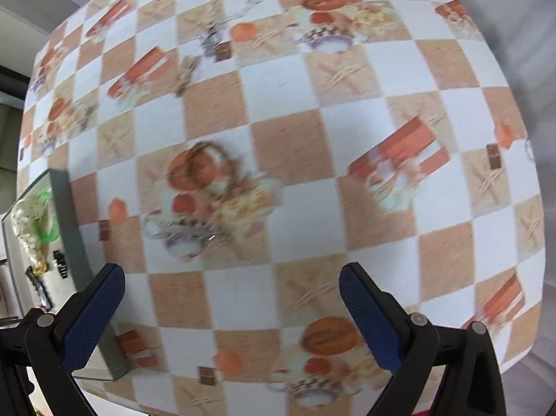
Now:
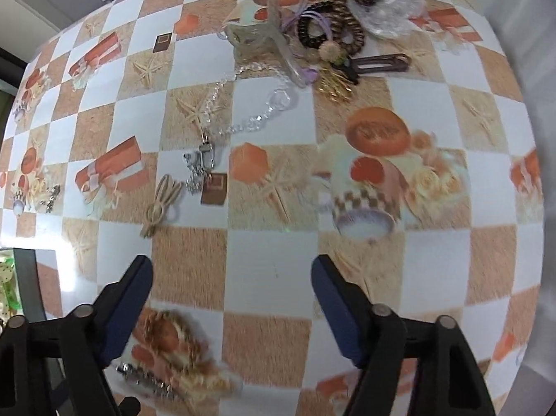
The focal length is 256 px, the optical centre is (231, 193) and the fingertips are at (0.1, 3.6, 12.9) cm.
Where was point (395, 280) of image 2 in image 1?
[369, 72]
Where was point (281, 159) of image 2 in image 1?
[264, 24]
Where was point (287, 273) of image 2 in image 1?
[288, 83]
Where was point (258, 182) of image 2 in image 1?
[252, 39]
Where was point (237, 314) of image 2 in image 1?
[260, 122]
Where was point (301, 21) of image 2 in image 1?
out of view
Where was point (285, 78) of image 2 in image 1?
out of view
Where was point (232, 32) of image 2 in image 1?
out of view
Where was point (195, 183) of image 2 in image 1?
[209, 52]
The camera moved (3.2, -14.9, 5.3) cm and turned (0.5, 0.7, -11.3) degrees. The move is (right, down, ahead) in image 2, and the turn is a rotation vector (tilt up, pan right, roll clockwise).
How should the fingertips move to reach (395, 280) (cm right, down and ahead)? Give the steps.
Same point in image 1: (369, 72)
Lens distortion: too large to triangulate
Depth by eye ~ 14.8 cm
Right of the camera ~ 11.8 cm
Down from the camera ~ 6.3 cm
From the fingertips = (right, down, depth) - fingertips = (11.8, 6.3, 14.8) - (0.1, 3.6, 12.9) = (11.7, 2.7, 1.9) cm
Would the fingertips close on that exact spot? no
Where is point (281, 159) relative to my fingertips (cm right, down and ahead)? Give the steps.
Same point in image 1: (264, 24)
Lens distortion: too large to triangulate
Depth by eye ~ 18.6 cm
Right of the camera = (x - centre x) * depth / focal length = (281 - 231) * 18.6 / 256 = 3.6 cm
Down from the camera = (y - centre y) * depth / focal length = (159 - 193) * 18.6 / 256 = -2.5 cm
From the fingertips = (right, down, depth) - fingertips = (3.6, -2.5, 18.6) - (0.1, 3.6, 12.9) = (3.5, -6.1, 5.7) cm
Would the fingertips close on that exact spot? no
